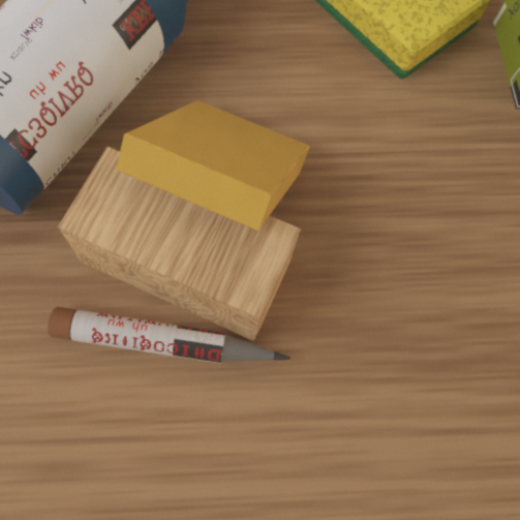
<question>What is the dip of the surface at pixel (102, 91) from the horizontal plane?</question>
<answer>about 77 deg</answer>
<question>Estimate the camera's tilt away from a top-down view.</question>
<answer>about 20 deg</answer>
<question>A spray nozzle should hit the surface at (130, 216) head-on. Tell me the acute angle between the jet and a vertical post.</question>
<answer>about 0 deg</answer>
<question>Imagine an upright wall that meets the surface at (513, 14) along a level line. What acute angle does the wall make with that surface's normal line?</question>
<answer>about 90 deg</answer>
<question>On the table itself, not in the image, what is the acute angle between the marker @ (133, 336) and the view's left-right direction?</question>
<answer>about 8 deg</answer>
